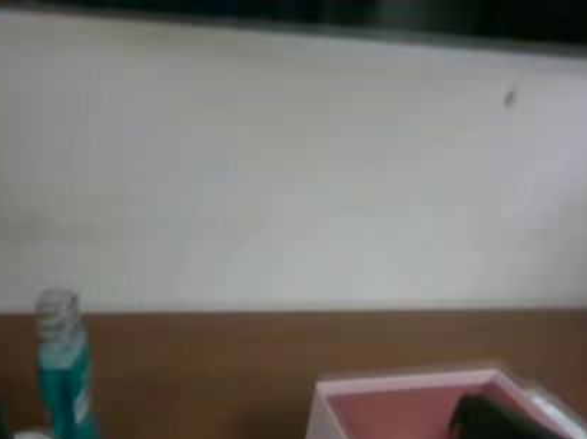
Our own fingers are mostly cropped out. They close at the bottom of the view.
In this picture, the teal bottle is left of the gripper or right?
left
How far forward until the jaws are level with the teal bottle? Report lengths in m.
0.210 metres
